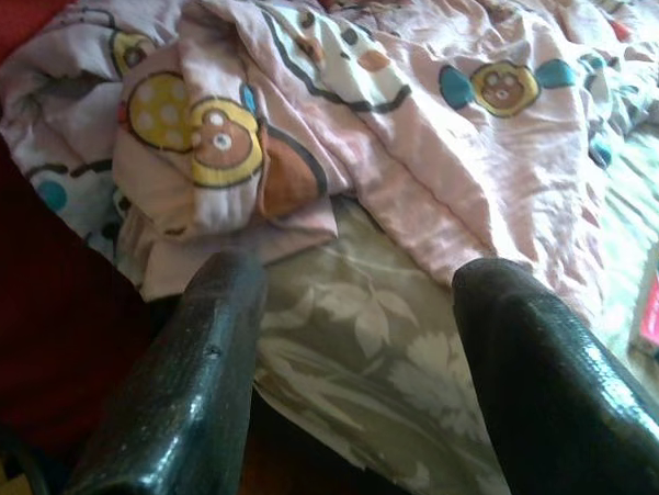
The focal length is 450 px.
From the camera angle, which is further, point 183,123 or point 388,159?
point 388,159

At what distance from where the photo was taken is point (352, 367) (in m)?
0.396

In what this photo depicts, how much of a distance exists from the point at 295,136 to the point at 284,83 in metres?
0.048

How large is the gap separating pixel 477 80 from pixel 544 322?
1.569 ft

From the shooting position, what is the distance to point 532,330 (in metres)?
0.068

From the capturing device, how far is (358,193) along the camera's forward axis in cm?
39.2

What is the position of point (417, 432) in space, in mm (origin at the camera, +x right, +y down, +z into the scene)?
(80, 171, 405)

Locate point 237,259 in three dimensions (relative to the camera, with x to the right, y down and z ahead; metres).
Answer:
(-0.020, 0.003, 0.093)

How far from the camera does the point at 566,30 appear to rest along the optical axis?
0.761m

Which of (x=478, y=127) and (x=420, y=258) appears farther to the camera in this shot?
(x=478, y=127)

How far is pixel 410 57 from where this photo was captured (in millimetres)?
493

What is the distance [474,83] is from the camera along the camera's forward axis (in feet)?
1.588

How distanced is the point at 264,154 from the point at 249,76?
2.90 inches

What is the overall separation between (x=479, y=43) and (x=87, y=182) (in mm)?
443

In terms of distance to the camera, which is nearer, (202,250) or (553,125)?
(202,250)

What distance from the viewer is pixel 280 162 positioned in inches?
13.73

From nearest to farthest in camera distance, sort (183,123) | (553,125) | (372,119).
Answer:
(183,123)
(372,119)
(553,125)

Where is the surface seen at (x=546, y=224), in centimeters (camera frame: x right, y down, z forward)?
(19.3, -2.0, 39.2)

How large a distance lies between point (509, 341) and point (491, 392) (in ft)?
0.045

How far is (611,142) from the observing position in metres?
0.513

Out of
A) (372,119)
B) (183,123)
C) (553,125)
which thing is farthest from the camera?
(553,125)

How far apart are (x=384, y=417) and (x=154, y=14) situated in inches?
17.48

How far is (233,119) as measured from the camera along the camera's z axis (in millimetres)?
336
